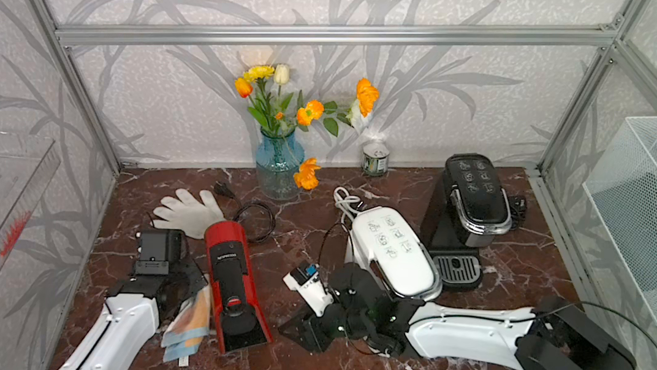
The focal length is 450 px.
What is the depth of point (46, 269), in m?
0.968
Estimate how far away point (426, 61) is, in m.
1.044
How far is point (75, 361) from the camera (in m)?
0.483
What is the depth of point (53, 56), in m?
0.976
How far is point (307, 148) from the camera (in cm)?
123.0
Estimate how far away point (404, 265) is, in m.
0.766
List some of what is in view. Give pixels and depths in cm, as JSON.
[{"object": "blue glass vase with flowers", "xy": [281, 169], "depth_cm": 107.8}, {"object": "white power cable", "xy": [345, 200], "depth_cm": 111.2}, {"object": "small green can", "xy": [375, 157], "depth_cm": 118.0}, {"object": "black coffee machine", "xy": [464, 209], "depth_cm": 84.4}]
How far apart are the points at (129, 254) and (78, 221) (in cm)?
16.4
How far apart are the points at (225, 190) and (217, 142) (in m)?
0.152
